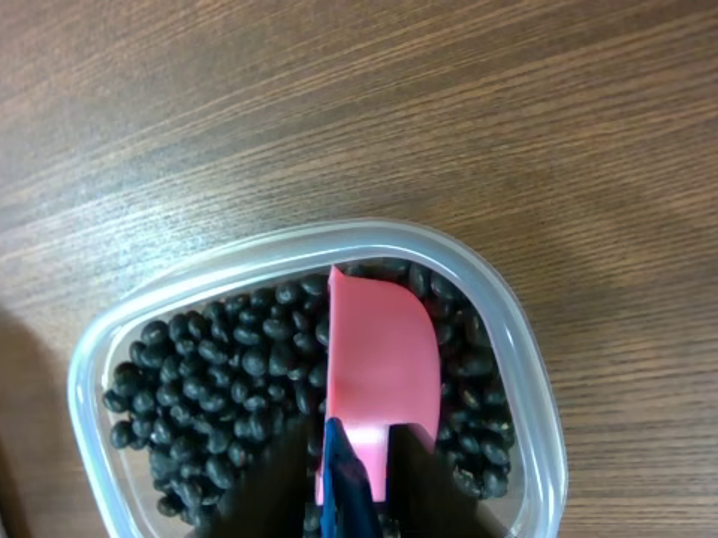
Is pixel (56, 184) or is pixel (264, 69) the farther one from the camera? Return JSON.

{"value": "pixel (56, 184)"}

What distance separates pixel (518, 365) from the camera? Give it in centimetres. No need to be exact. Return JSON.

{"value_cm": 13}

whats closer to the camera pixel (207, 426) or pixel (410, 233)
Return JSON.

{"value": "pixel (410, 233)"}

